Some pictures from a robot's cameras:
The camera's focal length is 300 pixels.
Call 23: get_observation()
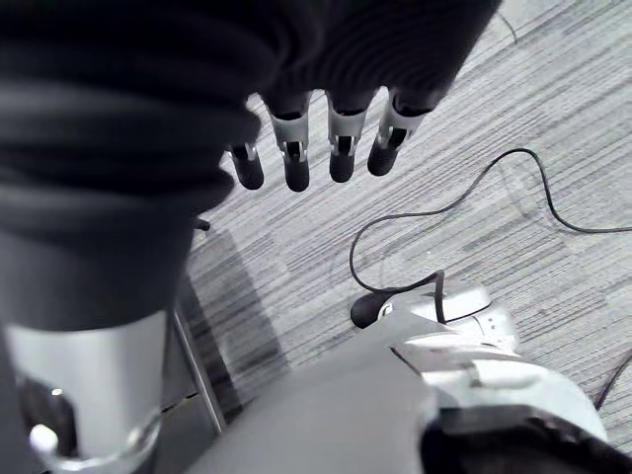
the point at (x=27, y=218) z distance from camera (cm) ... 4.8
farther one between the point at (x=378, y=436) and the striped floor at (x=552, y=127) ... striped floor at (x=552, y=127)
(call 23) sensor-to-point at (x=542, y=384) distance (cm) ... 9.9
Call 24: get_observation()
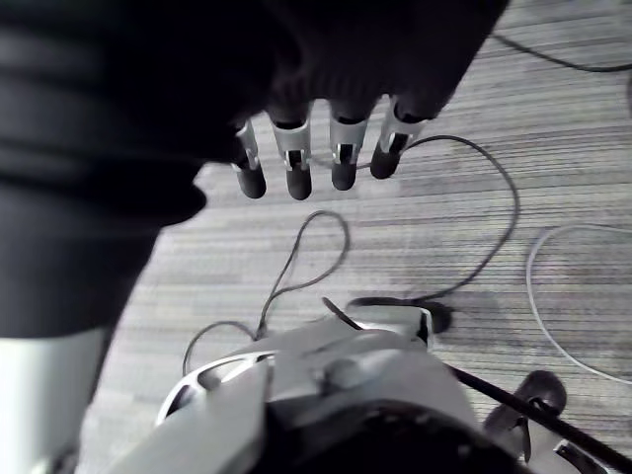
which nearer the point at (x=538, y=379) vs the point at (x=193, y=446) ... point at (x=193, y=446)
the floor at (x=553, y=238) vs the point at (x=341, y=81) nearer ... point at (x=341, y=81)
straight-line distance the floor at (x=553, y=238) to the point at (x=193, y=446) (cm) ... 63.8
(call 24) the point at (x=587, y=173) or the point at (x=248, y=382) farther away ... point at (x=587, y=173)
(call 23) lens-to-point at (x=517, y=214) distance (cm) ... 55.9
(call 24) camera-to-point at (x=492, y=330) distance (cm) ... 53.7
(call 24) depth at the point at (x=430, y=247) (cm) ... 58.9
